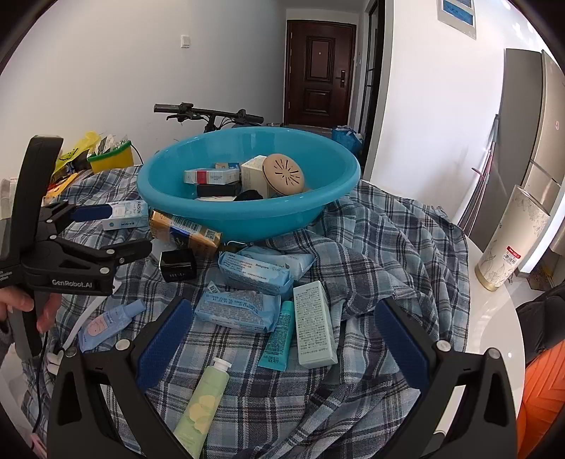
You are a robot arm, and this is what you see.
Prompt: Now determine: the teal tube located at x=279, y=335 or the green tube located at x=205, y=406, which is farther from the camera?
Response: the teal tube

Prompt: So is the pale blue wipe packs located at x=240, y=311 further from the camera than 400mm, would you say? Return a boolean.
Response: false

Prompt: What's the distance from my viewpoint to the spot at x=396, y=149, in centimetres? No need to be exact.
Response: about 128cm

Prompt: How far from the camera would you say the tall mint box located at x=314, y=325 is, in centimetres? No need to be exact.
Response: about 17cm

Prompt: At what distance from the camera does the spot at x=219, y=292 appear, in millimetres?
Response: about 206mm

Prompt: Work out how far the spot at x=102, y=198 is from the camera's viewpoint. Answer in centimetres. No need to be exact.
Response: about 39cm

